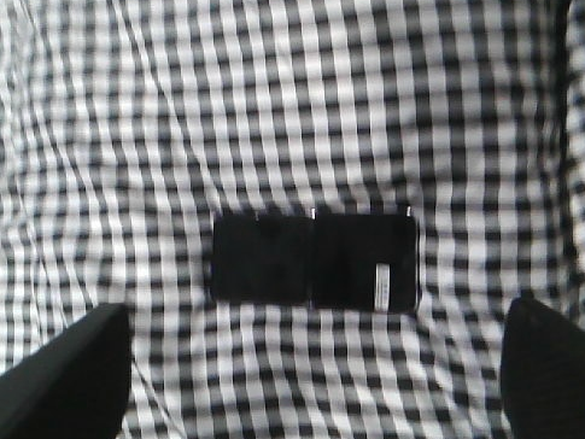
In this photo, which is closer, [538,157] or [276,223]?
[538,157]

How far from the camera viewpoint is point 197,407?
0.452 metres

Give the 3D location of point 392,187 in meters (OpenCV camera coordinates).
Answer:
(0.072, -0.023, 0.421)

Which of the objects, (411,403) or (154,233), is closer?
(411,403)

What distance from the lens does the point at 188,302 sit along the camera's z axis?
0.478 m

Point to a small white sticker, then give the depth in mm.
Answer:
(381, 286), 427 mm

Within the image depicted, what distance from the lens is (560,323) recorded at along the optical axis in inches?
4.17

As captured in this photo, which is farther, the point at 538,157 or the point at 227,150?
the point at 227,150

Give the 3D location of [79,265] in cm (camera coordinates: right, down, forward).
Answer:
(-17.1, 3.7, 48.9)

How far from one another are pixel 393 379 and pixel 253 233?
0.498 ft

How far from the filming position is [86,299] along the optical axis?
48.1 cm

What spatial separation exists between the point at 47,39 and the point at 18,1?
7.7 centimetres

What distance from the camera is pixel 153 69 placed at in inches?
18.95

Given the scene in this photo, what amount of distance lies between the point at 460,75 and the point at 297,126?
0.396 ft

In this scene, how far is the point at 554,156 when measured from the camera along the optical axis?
0.421 metres

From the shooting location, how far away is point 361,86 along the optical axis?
416mm

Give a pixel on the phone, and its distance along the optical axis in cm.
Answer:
(315, 263), 44.7 cm

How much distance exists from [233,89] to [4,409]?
39.9 centimetres

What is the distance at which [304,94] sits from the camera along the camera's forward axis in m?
0.432
